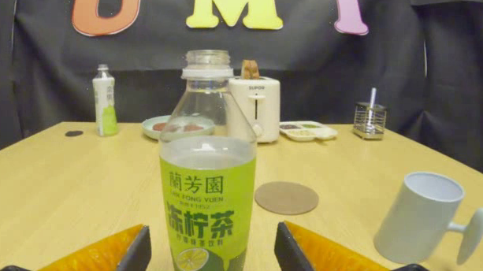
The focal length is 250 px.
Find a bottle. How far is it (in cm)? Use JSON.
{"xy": [207, 135], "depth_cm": 13.5}
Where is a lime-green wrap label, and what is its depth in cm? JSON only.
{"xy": [207, 194], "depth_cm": 13.2}
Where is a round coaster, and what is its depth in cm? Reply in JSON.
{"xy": [287, 198], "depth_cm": 31.9}
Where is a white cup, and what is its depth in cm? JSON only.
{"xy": [414, 206], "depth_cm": 16.2}
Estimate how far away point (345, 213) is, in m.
0.273
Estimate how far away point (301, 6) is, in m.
0.759
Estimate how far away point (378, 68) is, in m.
0.809
